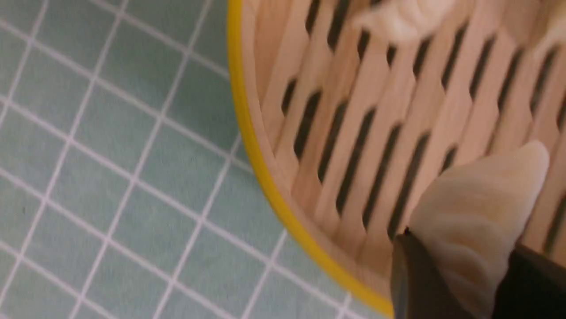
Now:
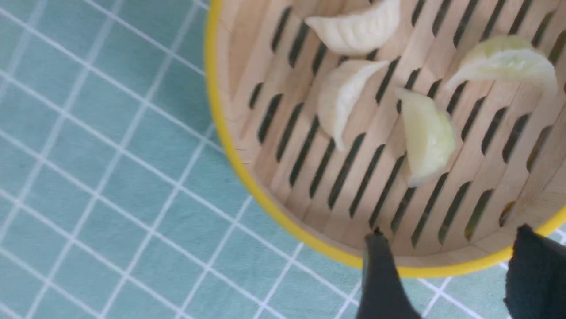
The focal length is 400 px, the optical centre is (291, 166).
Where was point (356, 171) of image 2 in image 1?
[418, 183]
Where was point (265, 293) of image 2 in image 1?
out of view
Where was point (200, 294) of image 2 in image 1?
out of view
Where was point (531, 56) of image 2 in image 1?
out of view
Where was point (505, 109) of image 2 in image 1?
out of view
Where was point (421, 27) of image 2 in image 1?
out of view
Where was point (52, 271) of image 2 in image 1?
out of view
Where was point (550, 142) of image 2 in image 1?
out of view
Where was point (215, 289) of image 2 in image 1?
out of view
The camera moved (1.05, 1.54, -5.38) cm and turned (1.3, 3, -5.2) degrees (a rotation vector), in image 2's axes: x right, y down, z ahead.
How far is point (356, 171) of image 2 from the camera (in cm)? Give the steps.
Match in image 1: (418, 183)
Lens distortion: small
Corrected for the turn = (418, 183) rotated by (-1.3, -3, 5.2) degrees = (393, 202)
Disparity in x = 393 - 356 = 37 px
Pixels from centre = 393 - 291 = 102 px
Depth = (focal length * move right - pixels from centre * move ahead) / disparity = (400 * 1.05 - 102 * (-5.38)) / 37 = (420 - (-548.76)) / 37 = 968.76 / 37 = 26.2 cm
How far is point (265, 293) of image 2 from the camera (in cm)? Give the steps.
Match in image 1: out of view, so can't triangulate
Estimated depth ~ 29.7 cm
